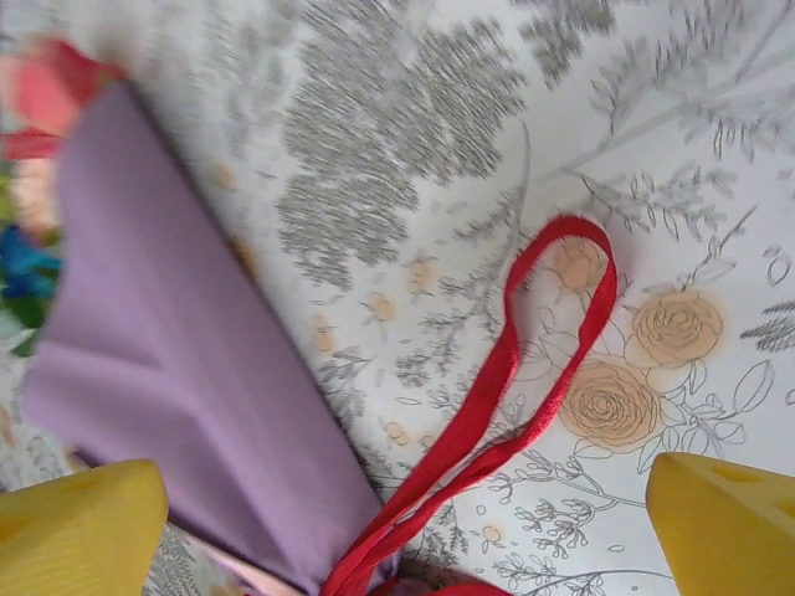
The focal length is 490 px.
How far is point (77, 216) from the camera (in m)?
0.225
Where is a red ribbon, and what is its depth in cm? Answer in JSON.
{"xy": [388, 533], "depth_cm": 24.6}
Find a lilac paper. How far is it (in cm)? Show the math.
Pixel: (167, 363)
Edges: (61, 436), (267, 306)
Span in pixels = √((267 - 61)² + (436 - 306)²) = 244 px
Actual span ≈ 11.7 cm
Depth = focal length × actual span / span in pixels = 490 × 11.7 / 244 = 23.5 cm
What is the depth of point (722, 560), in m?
0.075
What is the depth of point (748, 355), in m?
0.158
